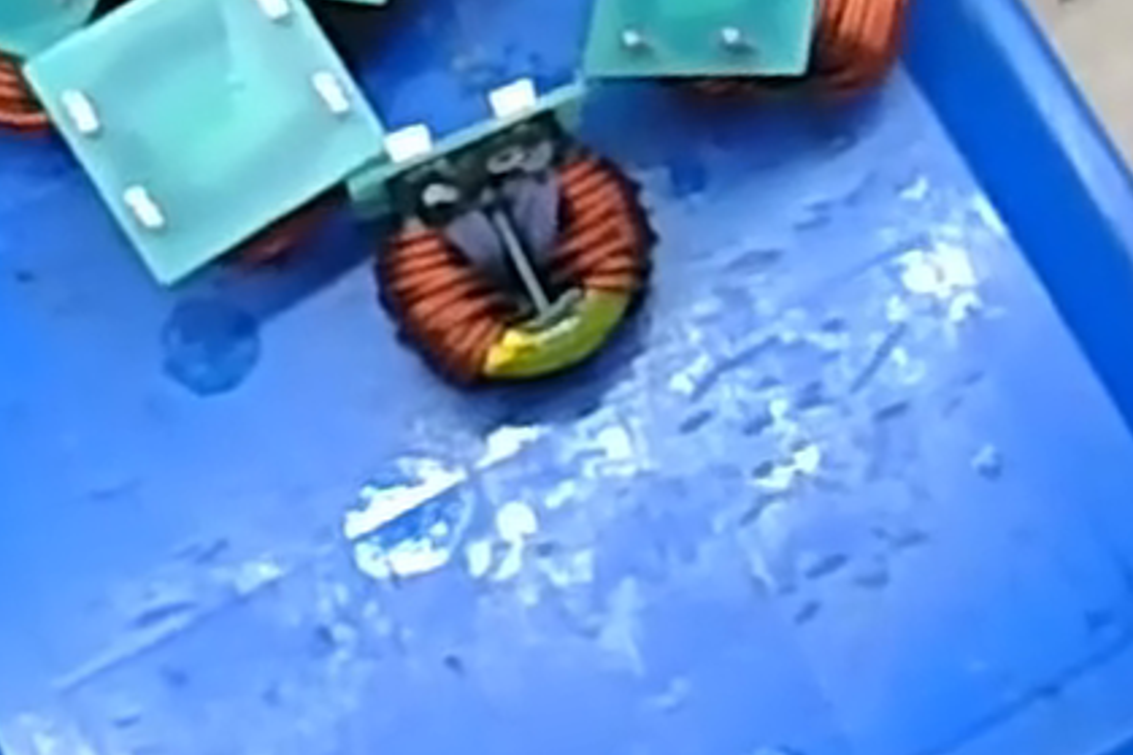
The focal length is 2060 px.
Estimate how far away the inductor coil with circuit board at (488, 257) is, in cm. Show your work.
Endpoints: (416, 129), (533, 387)
Actual size ≈ 5.2 cm
Apparent size = √((533 - 416)² + (387 - 129)²) = 283 px
Depth = focal length × actual size / apparent size = 2060 × 5.2 / 283 = 37.9 cm
